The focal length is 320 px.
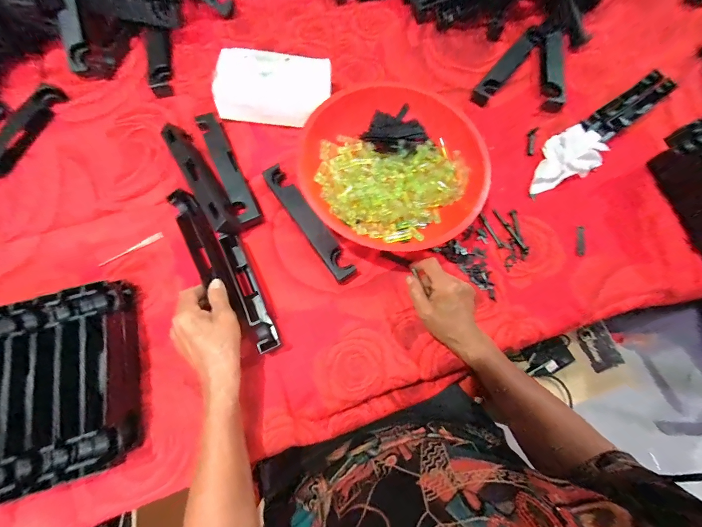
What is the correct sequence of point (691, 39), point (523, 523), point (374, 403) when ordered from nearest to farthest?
point (523, 523), point (374, 403), point (691, 39)

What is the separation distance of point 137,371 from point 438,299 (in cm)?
37.4

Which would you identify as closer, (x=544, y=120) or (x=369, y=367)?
(x=369, y=367)

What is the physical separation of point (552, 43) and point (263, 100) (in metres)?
0.542

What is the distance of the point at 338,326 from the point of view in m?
0.414

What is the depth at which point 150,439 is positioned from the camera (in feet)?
1.192

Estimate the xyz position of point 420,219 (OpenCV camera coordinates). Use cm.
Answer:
(9.8, -6.2, 44.3)

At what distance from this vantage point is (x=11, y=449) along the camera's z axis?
0.312 meters

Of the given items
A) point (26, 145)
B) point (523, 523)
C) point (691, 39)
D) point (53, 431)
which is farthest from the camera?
point (691, 39)

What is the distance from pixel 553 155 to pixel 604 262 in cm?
18.7

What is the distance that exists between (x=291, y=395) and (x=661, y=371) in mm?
1062

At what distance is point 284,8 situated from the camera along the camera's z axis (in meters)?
0.589

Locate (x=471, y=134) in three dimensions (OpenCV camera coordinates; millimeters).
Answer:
(167, -178, 437)

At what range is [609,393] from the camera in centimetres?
88.9

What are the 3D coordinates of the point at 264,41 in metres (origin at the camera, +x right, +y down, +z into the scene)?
(-0.156, -0.399, 0.568)

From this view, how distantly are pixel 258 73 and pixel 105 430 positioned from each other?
0.479 metres

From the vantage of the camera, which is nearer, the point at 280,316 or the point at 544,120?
the point at 280,316

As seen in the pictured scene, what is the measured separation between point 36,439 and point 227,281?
234 millimetres

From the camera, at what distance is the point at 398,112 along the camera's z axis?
1.565 ft

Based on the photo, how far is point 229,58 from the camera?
46.7 cm

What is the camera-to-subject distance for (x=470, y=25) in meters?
0.604

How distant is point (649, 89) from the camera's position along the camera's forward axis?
540mm
